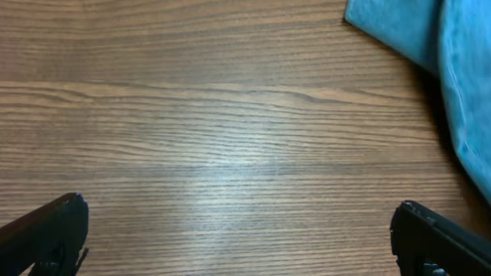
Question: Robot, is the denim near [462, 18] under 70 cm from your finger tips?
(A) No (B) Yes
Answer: B

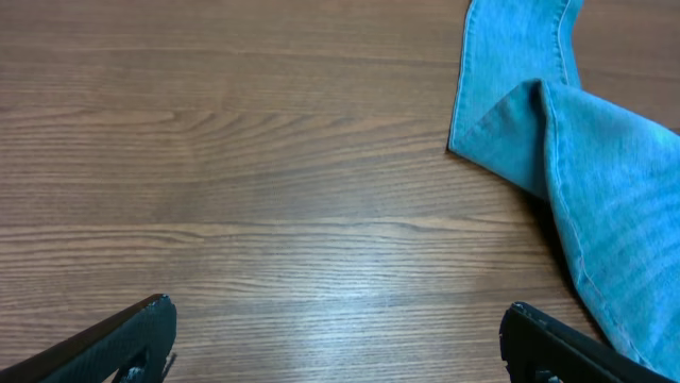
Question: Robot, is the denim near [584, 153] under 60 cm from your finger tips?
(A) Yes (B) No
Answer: A

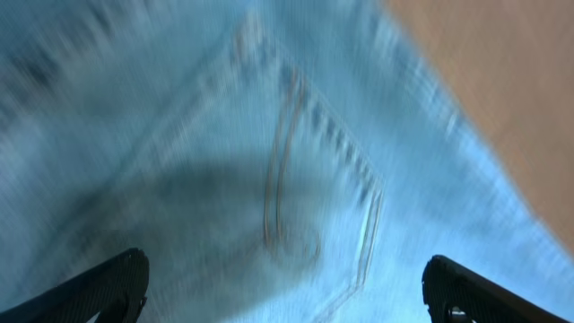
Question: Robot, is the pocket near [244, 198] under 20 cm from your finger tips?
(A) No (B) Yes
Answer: B

